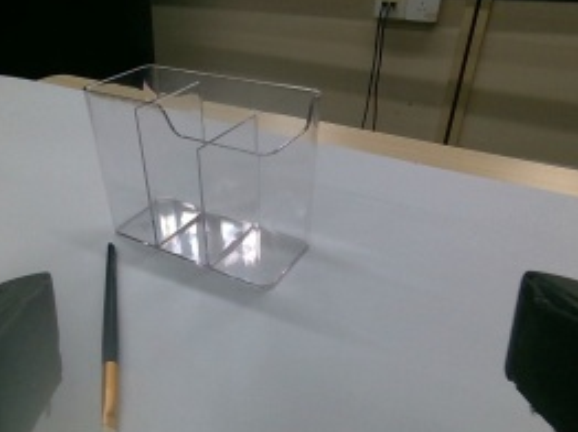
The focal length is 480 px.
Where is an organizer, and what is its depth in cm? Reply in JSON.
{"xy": [201, 197], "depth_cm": 26.7}
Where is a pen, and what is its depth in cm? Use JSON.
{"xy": [109, 316], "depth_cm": 26.1}
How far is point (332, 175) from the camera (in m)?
0.397
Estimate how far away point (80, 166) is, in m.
0.430
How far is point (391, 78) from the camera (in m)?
1.435
